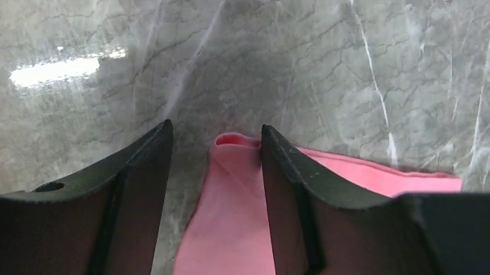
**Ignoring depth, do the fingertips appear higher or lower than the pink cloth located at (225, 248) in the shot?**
Higher

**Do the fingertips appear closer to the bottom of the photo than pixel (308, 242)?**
No

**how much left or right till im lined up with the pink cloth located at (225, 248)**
Right 0.5 cm

